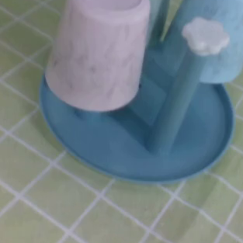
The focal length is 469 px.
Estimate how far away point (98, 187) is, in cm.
38.2
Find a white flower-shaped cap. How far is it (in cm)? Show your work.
Pixel: (205, 36)
Endpoints: (193, 18), (217, 53)
Apparent span = √((217 − 193)² + (53 − 18)²) = 42 px
Actual span ≈ 3.1 cm
Distance from the camera = focal length × actual span / apparent span = 469 × 3.1 / 42 = 34.6 cm
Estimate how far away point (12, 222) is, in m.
0.347
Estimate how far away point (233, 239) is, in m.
0.380
